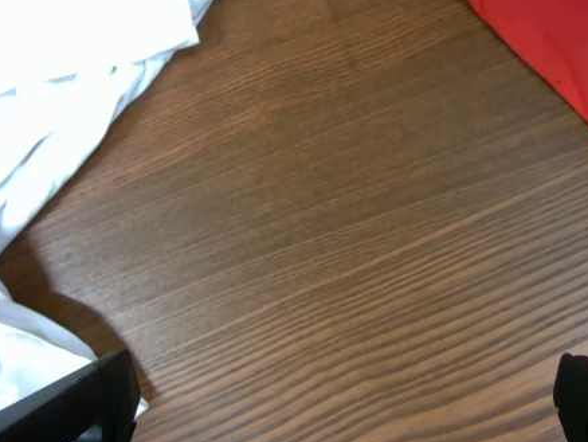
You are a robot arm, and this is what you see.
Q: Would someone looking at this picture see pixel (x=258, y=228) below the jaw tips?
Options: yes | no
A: no
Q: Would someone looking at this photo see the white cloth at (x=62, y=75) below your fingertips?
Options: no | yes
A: no
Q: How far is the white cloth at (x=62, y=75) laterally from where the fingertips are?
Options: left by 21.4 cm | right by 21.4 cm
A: left by 21.4 cm
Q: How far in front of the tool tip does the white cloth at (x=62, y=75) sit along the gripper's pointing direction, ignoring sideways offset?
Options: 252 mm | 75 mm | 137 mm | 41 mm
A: 252 mm
